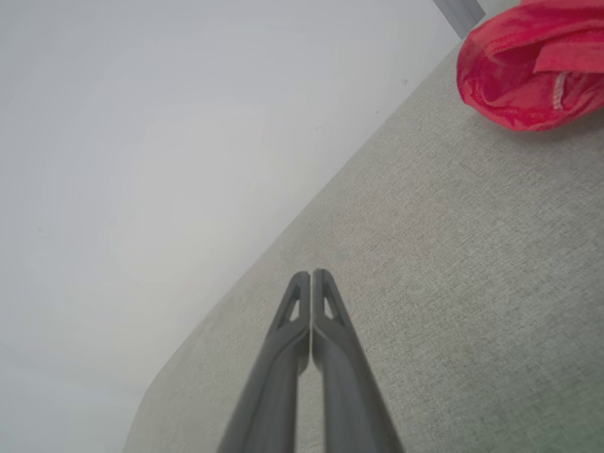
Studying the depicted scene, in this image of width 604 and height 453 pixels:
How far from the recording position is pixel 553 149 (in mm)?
174

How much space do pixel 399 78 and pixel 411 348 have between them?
1.658 feet

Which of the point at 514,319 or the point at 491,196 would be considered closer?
the point at 514,319

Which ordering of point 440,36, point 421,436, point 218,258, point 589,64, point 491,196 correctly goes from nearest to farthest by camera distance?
point 589,64
point 421,436
point 491,196
point 440,36
point 218,258

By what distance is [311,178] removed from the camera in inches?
24.80

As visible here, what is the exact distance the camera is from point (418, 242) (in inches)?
8.62

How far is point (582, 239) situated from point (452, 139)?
0.447 feet

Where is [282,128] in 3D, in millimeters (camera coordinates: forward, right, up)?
(579, -35, 182)

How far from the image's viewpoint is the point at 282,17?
49.3 centimetres

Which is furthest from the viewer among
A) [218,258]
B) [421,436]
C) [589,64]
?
[218,258]

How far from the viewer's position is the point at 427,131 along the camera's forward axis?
0.289 meters

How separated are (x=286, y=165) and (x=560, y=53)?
0.505 metres

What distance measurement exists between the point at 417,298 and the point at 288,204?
480 mm

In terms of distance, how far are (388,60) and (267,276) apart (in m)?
0.421

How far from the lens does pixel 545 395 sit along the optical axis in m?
0.124

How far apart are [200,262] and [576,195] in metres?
0.646

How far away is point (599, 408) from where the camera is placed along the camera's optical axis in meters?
0.110

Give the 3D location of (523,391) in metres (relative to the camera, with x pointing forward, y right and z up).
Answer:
(0.131, 0.097, -0.072)

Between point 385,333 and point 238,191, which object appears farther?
point 238,191

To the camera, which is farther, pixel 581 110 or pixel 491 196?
pixel 491 196

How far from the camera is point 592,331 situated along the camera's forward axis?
0.121 metres

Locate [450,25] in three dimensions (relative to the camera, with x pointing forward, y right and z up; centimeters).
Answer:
(50.8, 25.0, 33.8)

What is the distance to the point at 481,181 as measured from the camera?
0.669 feet
